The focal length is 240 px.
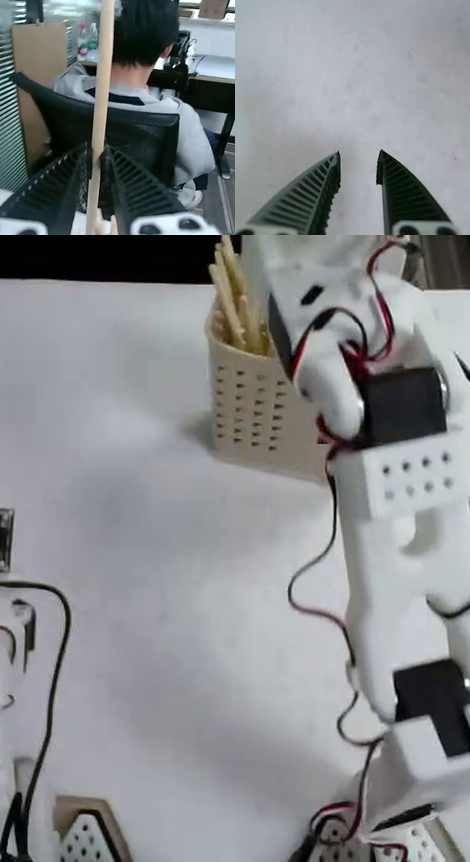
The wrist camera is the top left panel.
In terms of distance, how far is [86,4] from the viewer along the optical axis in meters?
1.43

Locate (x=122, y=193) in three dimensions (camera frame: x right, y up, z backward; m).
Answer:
(0.002, -0.029, -0.094)

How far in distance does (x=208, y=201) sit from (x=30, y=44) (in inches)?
56.40

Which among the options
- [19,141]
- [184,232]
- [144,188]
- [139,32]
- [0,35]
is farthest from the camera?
[19,141]

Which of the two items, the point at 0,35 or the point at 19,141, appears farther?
the point at 19,141

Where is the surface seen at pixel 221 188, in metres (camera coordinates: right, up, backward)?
(0.716, -0.490, -1.758)

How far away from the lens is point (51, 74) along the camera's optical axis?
3.545ft

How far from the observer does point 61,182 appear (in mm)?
98

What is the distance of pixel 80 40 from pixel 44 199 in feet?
4.74

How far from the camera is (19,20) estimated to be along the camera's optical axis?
0.89 meters

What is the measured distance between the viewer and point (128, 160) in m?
0.11

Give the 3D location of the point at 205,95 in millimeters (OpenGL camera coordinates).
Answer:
(591, 151, -1702)

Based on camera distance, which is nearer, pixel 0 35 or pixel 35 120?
pixel 0 35

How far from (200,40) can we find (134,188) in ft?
6.95

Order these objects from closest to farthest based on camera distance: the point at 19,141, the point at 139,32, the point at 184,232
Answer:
the point at 184,232
the point at 139,32
the point at 19,141

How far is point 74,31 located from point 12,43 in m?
0.57

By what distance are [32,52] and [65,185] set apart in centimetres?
94.7

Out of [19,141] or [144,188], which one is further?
[19,141]

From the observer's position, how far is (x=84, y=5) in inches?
55.41

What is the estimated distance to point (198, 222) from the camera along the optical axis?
79 millimetres

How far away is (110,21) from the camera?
11.1cm

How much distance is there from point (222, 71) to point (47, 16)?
1082 mm

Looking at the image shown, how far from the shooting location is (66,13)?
124.7 cm
